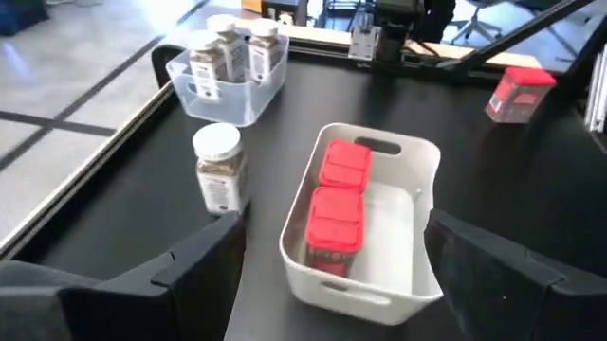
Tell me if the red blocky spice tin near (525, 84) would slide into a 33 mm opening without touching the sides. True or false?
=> false
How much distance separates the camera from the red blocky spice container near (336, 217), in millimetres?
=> 268 mm
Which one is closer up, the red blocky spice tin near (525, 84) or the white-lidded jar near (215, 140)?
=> the white-lidded jar
